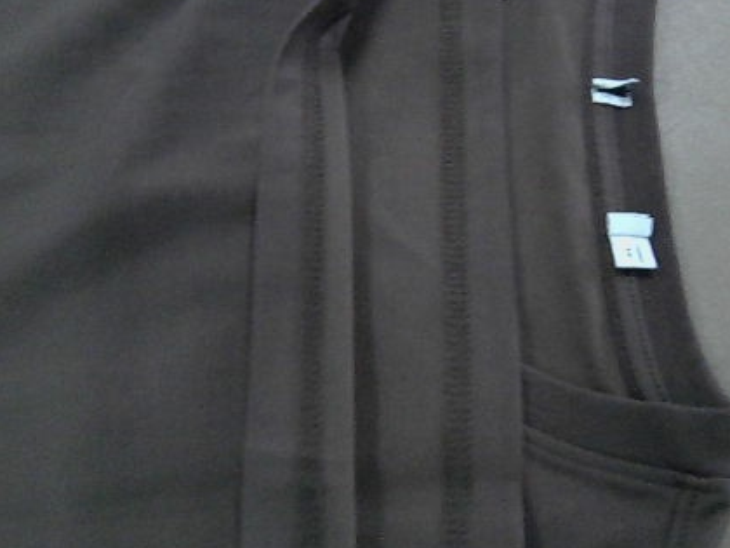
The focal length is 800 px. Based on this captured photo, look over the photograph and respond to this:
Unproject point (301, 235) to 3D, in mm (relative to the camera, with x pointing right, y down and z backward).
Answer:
(-19, -12, -252)

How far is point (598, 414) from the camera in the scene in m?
0.22

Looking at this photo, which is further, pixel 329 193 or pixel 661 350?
pixel 329 193

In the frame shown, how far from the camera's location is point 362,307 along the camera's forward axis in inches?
9.47

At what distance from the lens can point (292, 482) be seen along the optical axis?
22.2 cm

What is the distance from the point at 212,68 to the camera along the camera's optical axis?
0.28 m

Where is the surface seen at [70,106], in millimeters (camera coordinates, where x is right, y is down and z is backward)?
(-99, -57, -282)

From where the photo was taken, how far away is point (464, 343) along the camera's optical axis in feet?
0.76

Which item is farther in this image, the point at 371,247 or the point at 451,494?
the point at 371,247

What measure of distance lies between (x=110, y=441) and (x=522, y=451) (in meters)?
0.12

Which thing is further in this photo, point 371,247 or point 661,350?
point 371,247

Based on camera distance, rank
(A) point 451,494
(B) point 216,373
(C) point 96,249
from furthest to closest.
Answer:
(C) point 96,249 → (B) point 216,373 → (A) point 451,494

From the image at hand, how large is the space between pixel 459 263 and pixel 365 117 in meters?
0.06

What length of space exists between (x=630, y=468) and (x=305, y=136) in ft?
0.47

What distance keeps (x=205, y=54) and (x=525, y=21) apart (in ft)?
0.37

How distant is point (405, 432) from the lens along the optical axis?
0.735ft

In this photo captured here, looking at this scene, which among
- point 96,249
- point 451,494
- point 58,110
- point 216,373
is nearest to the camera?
point 451,494

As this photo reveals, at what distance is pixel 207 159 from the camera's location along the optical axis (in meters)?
0.27

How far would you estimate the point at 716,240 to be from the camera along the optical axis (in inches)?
9.30

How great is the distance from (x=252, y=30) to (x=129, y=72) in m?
0.04

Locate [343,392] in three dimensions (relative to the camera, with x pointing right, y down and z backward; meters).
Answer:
(-0.006, 0.034, -0.231)

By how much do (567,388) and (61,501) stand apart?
142 millimetres

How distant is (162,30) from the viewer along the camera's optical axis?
0.29 m
